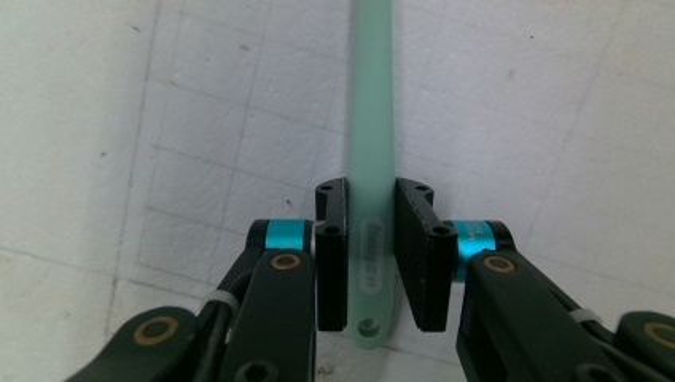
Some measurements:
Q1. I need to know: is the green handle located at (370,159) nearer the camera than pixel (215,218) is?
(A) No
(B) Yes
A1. B

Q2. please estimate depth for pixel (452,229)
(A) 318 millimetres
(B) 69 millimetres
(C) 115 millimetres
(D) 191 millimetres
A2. B

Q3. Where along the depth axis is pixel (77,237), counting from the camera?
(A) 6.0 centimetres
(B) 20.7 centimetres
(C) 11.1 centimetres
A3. C

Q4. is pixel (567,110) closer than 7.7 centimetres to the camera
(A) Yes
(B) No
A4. B

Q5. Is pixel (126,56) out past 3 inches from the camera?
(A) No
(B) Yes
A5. B

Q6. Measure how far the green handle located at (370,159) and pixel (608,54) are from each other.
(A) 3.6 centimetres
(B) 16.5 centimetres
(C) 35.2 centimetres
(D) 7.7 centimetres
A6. D

